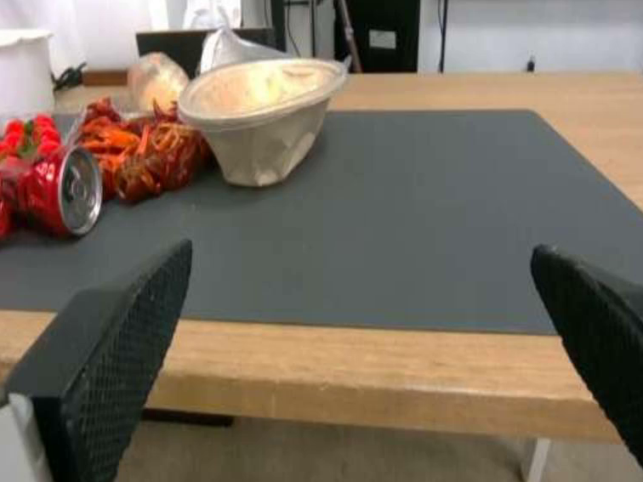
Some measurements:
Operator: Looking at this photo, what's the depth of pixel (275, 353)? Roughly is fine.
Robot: 0.23 meters
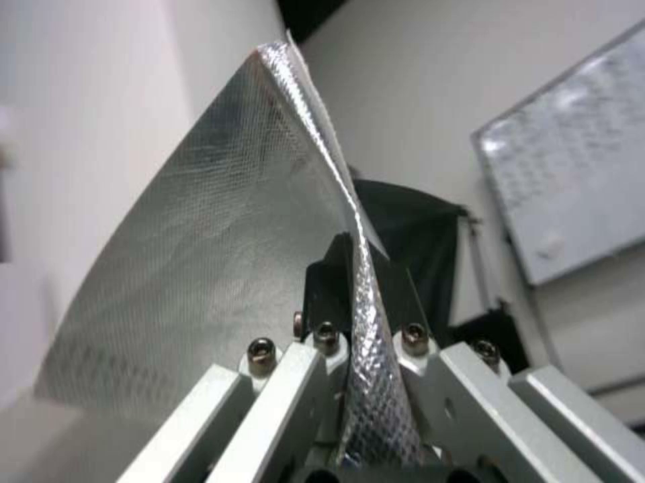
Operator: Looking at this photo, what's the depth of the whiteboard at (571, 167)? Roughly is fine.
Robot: 2.04 meters
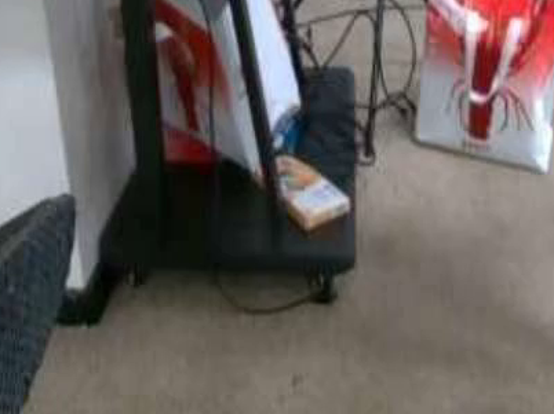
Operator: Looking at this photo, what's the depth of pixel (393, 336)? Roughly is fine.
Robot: 1.06 meters
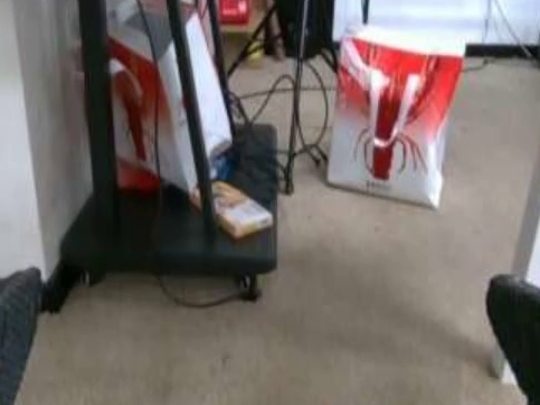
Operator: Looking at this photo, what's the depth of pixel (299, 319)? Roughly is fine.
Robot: 1.03 meters
